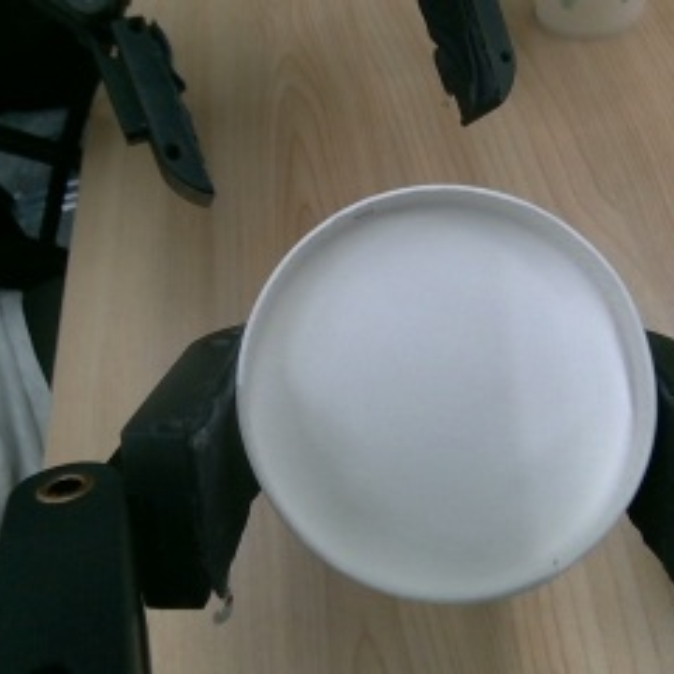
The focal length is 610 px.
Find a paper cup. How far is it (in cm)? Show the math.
Pixel: (445, 380)
Opposite edges: (299, 245), (594, 541)
Apparent span = √((594 - 299)² + (541 - 245)²) = 418 px
Physical span ≈ 5.0 cm
Depth = focal length · physical span / apparent span = 610 · 5.0 / 418 = 7.3 cm
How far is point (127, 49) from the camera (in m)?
0.136
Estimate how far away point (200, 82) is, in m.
0.352
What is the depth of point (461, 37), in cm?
16.1
